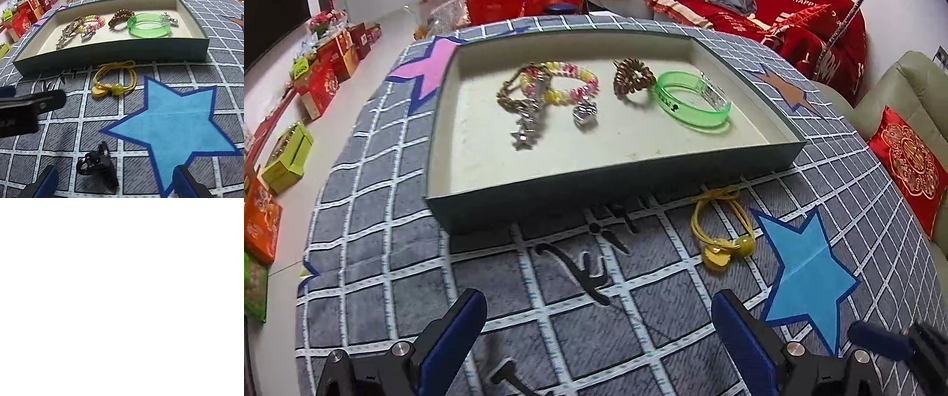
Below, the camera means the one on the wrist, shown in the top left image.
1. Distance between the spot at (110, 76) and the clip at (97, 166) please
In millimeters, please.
about 118 mm
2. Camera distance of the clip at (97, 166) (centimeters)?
about 12.3 cm
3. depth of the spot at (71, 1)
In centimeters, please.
about 73.4 cm
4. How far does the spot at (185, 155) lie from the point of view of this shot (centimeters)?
about 13.2 cm
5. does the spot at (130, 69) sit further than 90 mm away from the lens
yes
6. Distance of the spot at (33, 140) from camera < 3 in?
no
